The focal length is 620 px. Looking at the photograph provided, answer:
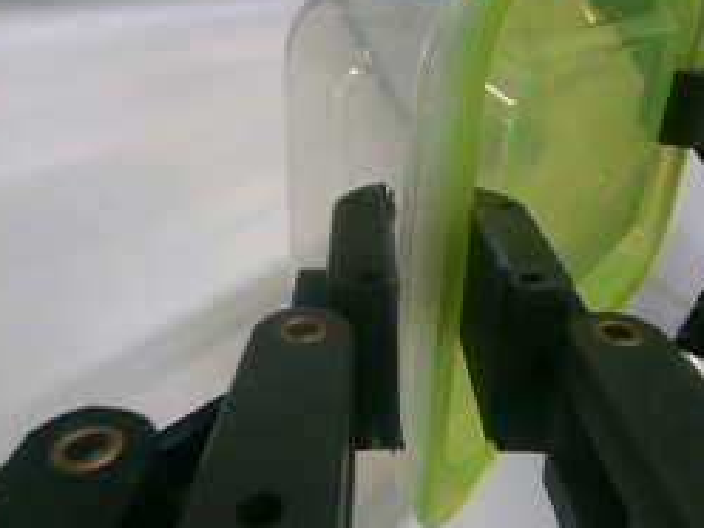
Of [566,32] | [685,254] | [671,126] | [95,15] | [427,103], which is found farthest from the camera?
[685,254]

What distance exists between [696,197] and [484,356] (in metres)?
0.462

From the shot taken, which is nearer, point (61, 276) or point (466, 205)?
point (466, 205)

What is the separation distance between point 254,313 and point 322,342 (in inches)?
5.43

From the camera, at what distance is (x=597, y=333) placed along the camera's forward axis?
0.248 feet

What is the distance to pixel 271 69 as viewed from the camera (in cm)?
26.2

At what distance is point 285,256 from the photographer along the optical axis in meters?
0.225

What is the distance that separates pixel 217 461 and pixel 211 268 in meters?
0.155

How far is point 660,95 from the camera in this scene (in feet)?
0.623

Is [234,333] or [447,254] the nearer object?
[447,254]

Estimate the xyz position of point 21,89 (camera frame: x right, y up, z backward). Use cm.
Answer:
(-10.3, 5.4, -19.5)

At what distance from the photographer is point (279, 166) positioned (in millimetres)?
242

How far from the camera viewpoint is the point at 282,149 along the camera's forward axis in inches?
9.71

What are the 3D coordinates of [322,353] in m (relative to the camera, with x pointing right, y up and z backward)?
(-0.003, -0.010, -0.072)

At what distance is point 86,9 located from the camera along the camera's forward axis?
221 millimetres

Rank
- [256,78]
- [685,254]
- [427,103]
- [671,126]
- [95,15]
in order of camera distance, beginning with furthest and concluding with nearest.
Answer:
[685,254], [256,78], [95,15], [671,126], [427,103]

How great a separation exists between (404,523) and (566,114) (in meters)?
0.143

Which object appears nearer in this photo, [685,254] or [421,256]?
[421,256]

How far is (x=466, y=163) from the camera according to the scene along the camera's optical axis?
0.319 ft

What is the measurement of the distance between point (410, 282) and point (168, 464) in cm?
5.1

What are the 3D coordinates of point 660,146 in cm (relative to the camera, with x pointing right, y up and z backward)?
(10.5, 4.0, -20.4)

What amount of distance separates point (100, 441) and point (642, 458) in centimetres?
5.2

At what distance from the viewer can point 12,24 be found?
20.3cm
